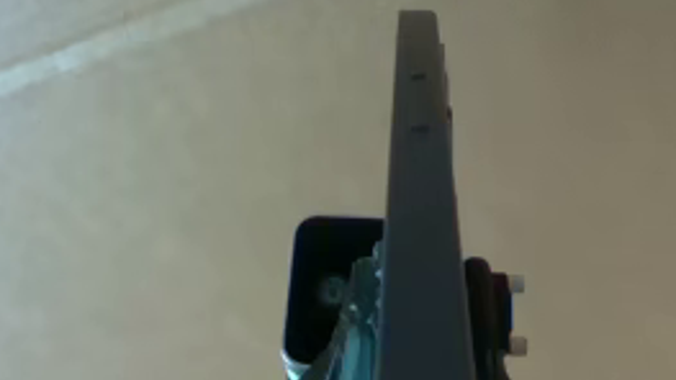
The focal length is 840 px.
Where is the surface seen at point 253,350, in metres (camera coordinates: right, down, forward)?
(-0.056, 0.111, 0.595)

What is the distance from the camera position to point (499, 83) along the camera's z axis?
18.15 inches

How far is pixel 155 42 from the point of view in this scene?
1.393 feet

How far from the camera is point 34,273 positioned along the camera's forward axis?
522mm

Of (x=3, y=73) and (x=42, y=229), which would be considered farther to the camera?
(x=42, y=229)

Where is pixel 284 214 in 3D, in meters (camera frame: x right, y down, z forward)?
(-0.030, 0.014, 0.512)

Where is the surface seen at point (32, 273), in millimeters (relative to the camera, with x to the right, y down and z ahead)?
(-179, 49, 522)

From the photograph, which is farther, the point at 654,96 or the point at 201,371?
the point at 201,371

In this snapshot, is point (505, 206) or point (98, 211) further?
point (505, 206)

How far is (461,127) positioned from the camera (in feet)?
1.574

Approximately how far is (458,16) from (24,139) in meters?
0.235

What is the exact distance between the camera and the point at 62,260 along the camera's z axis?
51.8 centimetres

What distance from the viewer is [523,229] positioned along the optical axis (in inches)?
21.38

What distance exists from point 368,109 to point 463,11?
7.7 centimetres

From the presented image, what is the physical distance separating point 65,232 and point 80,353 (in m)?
0.111

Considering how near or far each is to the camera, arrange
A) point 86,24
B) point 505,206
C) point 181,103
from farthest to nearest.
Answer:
point 505,206, point 181,103, point 86,24

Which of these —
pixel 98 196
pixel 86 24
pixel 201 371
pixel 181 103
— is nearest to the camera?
pixel 86 24

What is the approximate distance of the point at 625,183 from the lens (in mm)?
525

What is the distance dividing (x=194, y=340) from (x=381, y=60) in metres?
0.247

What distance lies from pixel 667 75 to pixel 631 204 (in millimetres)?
103

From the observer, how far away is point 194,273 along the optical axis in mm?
537

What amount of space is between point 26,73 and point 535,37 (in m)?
0.260

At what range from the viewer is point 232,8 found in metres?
0.416
